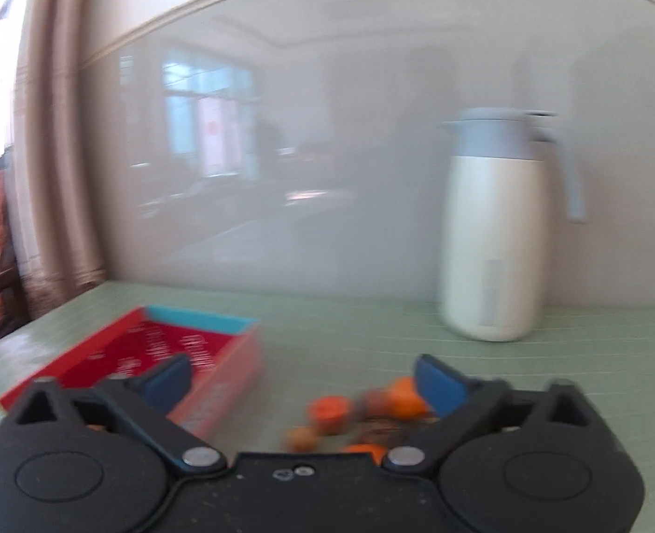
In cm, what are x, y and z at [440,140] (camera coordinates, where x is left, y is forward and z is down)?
(-16.1, 45.1, -17.7)

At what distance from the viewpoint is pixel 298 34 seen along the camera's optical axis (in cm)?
45.4

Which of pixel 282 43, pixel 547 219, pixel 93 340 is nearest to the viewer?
pixel 93 340

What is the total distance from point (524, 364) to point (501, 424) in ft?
1.020

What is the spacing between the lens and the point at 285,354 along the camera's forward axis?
393 millimetres

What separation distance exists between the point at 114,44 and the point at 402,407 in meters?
0.857

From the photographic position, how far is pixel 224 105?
0.526m

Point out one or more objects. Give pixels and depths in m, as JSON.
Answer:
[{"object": "glossy wall", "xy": [313, 145], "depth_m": 0.507}, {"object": "grey lid", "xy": [493, 137], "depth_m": 0.324}, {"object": "blue end wall", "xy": [200, 320], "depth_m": 0.371}, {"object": "green table", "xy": [360, 327], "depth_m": 0.446}]

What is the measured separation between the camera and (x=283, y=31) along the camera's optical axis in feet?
1.505

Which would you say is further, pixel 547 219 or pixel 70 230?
pixel 70 230

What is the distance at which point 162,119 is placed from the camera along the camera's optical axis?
56.8 cm

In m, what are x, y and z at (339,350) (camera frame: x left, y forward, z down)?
(-0.015, 0.397, 0.098)

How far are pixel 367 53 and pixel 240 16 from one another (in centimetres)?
23.8

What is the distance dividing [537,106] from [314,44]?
34.1 centimetres

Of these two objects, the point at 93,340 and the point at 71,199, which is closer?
the point at 93,340

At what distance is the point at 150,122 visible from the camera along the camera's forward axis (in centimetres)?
57.8

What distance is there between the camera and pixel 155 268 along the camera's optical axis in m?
0.673

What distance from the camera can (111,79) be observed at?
1.883 ft
